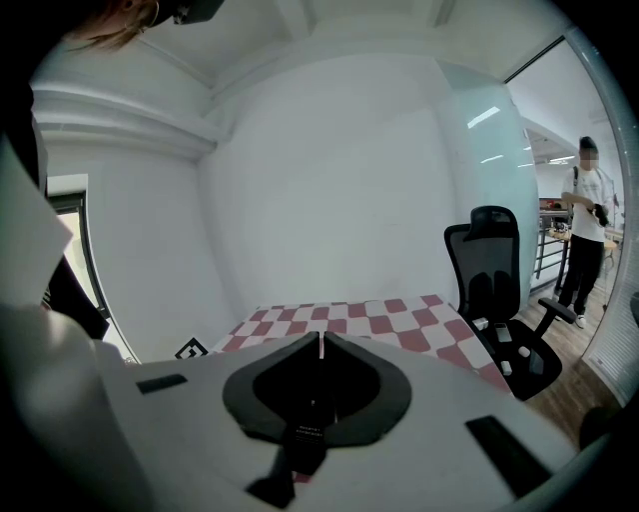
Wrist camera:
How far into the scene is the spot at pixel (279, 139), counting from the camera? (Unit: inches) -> 38.0
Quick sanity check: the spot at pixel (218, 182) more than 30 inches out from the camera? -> Yep.
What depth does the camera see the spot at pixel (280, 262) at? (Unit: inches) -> 48.6
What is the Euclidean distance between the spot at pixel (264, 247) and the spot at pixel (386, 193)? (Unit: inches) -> 40.8
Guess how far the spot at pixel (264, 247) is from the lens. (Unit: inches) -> 48.4
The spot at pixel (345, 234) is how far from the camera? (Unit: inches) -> 42.1
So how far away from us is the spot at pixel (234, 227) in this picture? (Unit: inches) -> 49.0
